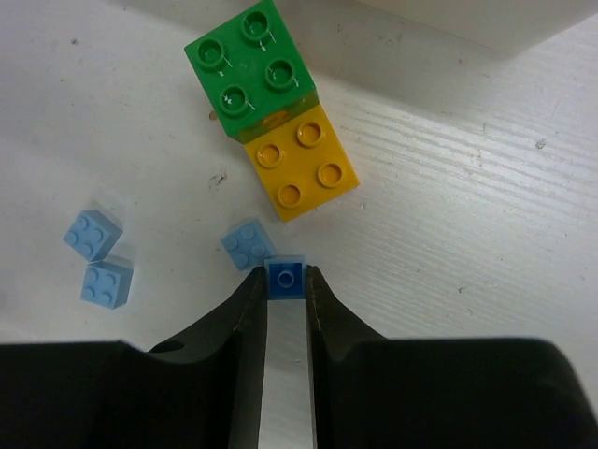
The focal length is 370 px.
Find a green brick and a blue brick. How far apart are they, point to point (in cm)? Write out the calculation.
Green brick: pixel (248, 65), depth ≈ 11.1 cm
Blue brick: pixel (92, 236), depth ≈ 15.4 cm
Difference across the image ≈ 8.9 cm
Depth difference = 15.4 - 11.1 = 4.3 cm
Straight-line distance = sqrt(difference across the image^2 + depth difference^2) = sqrt(8.9^2 + 4.3^2) = 9.9 cm
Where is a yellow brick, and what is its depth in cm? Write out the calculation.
Position in the image: (302, 164)
Edge pixels: (282, 125), (322, 203)
Size in pixels = sqrt((322 - 282)^2 + (203 - 125)^2) = 88 px
Physical size ≈ 3.1 cm
Depth = focal length * physical size / size in pixels = 370 * 3.1 / 88 = 13.0 cm
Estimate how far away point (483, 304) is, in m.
0.148
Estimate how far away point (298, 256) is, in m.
0.150
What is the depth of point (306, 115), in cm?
12.9
